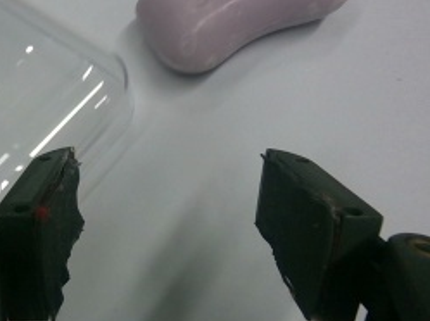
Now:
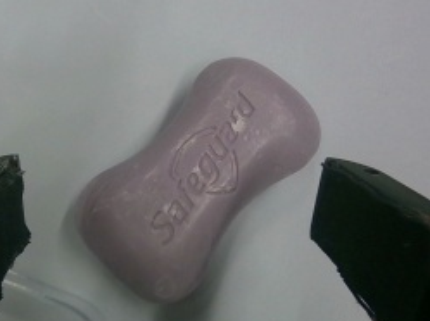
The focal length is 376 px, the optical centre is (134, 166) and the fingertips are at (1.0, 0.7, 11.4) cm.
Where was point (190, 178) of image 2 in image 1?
out of view
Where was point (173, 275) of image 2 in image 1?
[197, 32]
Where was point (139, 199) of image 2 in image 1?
out of view
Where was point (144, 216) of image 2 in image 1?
out of view
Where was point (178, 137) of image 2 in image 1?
out of view
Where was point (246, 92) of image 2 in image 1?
out of view
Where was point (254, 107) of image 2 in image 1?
out of view
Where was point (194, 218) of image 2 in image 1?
[228, 3]
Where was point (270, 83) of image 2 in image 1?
out of view
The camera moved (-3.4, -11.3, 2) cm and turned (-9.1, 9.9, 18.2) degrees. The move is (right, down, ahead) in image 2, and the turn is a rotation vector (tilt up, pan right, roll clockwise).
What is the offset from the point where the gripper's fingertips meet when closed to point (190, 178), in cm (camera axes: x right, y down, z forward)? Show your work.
Same point in image 1: out of view, so can't triangulate
Estimated depth ~ 12.5 cm
Right of the camera = (x - centre x) * depth / focal length = (190 - 134) * 12.5 / 376 = 1.9 cm
Down from the camera = (y - centre y) * depth / focal length = (178 - 166) * 12.5 / 376 = 0.4 cm
Offset = (right, down, depth) - fingertips = (1.9, 0.4, 12.5) - (1.0, 0.7, 11.4) = (0.9, -0.3, 1.1) cm
Between the fingers? maybe
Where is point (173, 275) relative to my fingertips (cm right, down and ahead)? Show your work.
Same point in image 1: (197, 32)
Lens distortion: small
Without the rotation = (197, 32) rotated by (9.1, -9.9, -18.2) degrees = (77, -42)
Shift in y = -42 - 275 = -317 px
Pixels from centre = -42 - 166 = -208 px
Depth = (focal length * move down - pixels from centre * move ahead) / shift = (376 * (-11.3) - (-208) * 2) / (-317) = (-4248.8 - (-416)) / (-317) = -3832.8 / (-317) = 12.1 cm
Right of the camera = (x - centre x) * depth / focal length = (173 - 134) * 12.1 / 376 = 1.3 cm
Down from the camera = (y - centre y) * depth / focal length = (275 - 166) * 12.1 / 376 = 3.5 cm
Offset = (right, down, depth) - fingertips = (1.3, 3.5, 12.1) - (1.0, 0.7, 11.4) = (0.3, 2.8, 0.7) cm
Between the fingers? no
